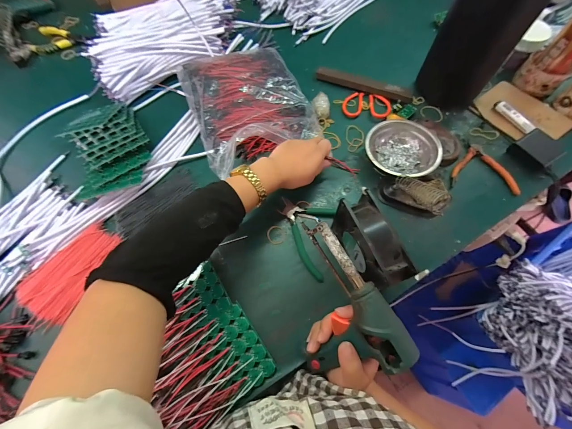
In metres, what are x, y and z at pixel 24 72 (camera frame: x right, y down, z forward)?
(-0.645, -0.351, 0.628)

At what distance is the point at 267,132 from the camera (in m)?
0.452

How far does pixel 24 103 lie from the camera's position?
79.6cm

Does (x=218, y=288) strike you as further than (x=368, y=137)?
No

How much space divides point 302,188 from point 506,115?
45.0 centimetres

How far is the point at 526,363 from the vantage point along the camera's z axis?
0.562 metres

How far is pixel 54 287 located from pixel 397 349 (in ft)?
1.652

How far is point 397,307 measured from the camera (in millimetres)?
850

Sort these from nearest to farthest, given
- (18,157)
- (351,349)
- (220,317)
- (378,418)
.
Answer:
1. (378,418)
2. (351,349)
3. (220,317)
4. (18,157)

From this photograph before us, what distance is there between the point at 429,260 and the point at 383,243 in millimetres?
171

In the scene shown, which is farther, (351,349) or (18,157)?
(18,157)

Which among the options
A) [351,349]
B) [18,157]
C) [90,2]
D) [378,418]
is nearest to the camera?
[378,418]

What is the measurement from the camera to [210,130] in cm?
45.9

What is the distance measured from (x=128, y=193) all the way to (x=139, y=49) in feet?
1.109

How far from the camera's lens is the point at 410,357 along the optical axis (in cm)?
25.3

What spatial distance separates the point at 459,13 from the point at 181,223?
1.833 feet

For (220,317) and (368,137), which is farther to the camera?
(368,137)

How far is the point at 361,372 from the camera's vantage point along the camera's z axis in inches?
11.09

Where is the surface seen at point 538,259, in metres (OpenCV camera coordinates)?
(0.796, 0.142, 0.802)

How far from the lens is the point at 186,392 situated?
1.093 ft

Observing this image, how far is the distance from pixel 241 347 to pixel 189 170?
32.5 centimetres

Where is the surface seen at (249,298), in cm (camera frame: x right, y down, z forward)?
(-5.6, 12.9, 39.2)

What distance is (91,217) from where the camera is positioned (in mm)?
444
